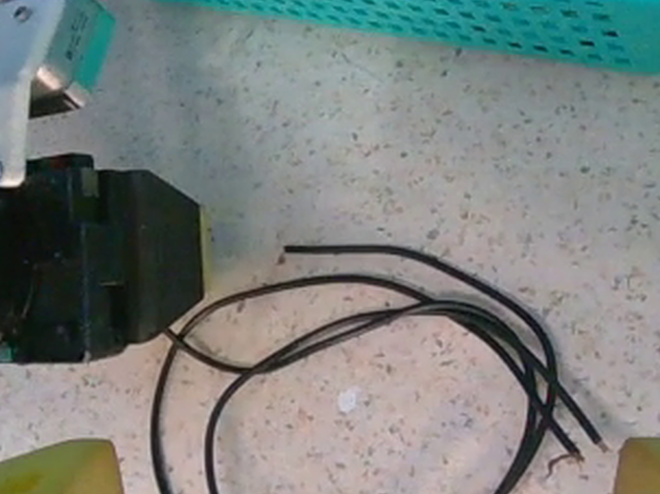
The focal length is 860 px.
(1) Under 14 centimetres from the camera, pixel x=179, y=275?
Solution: No
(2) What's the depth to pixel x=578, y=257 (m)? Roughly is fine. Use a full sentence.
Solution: Along the camera's viewing axis, pixel x=578, y=257 is 0.31 metres out.
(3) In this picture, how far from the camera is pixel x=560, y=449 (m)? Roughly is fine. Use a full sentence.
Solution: The estimated depth of pixel x=560, y=449 from the camera is 0.29 metres.
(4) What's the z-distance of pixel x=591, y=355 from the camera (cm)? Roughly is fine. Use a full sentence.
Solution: The distance from the camera to pixel x=591, y=355 is 29 centimetres.
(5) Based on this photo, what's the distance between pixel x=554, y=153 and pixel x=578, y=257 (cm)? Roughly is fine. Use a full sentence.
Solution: From pixel x=554, y=153 to pixel x=578, y=257 it is 4 centimetres.
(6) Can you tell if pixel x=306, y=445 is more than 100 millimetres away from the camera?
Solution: Yes
